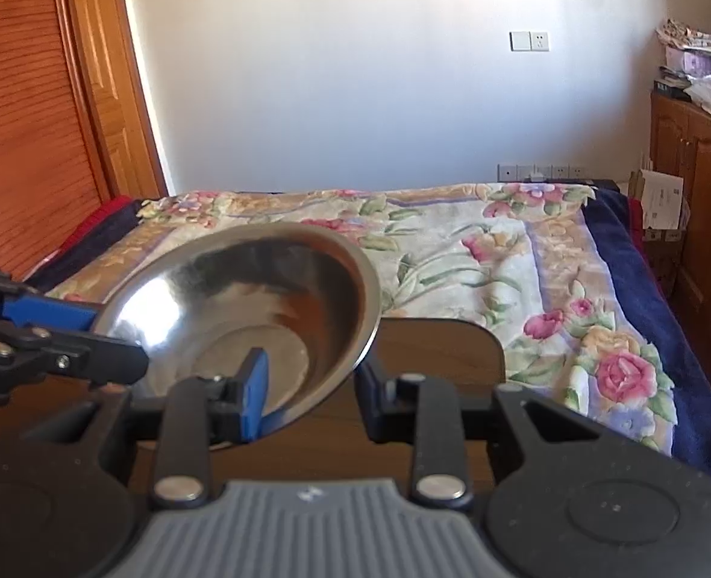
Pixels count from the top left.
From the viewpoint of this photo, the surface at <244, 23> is six feet away.
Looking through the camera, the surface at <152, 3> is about six feet away.
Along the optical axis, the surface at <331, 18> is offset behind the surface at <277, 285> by five feet.
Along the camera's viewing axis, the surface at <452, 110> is six feet out.
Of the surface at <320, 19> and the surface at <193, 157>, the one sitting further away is the surface at <193, 157>.
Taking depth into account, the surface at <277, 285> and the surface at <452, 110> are six feet apart.
